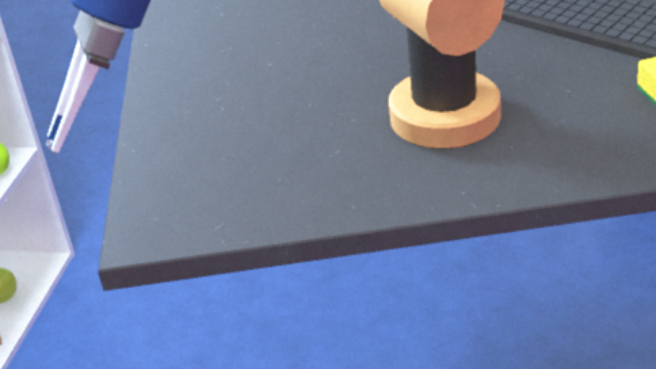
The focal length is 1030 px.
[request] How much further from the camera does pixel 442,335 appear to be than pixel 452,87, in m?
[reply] 1.01 metres.
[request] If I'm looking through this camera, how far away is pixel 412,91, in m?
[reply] 1.21 metres.
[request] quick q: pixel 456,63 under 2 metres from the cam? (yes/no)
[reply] Yes.
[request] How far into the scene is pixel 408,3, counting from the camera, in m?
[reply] 1.11 metres.
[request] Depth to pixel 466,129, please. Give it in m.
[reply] 1.17 metres.
